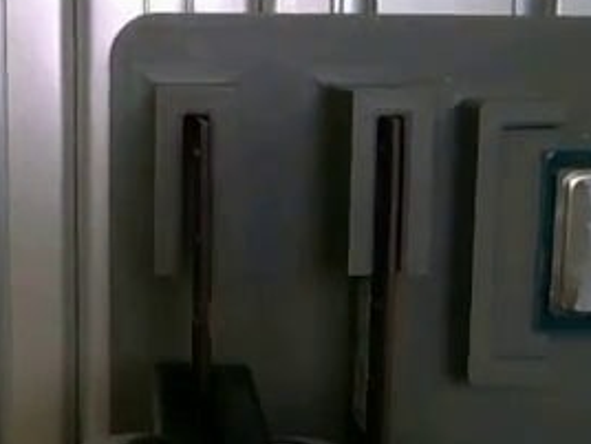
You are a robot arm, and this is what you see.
Q1. At what distance from the camera does pixel (345, 270) appear?
A1. 0.184 m

Q2. How much distance separates the camera from pixel (131, 164)?
A2. 0.173 m

Q3. Is pixel (248, 328) less than 0.39 m away from where the picture was taken? Return a boolean.
A3. true

Q4. What's the depth of pixel (387, 155) in this frame?
A4. 0.164 m

Q5. Camera-to-pixel (197, 16) range?
A5. 0.173 m

Q6. I'd like the distance from the camera to pixel (442, 131).
A6. 0.183 m

Q7. What depth does the camera see pixel (528, 80) at?
A7. 0.185 m

Q8. Say how far pixel (197, 16) is from pixel (528, 80).
A8. 0.068 m

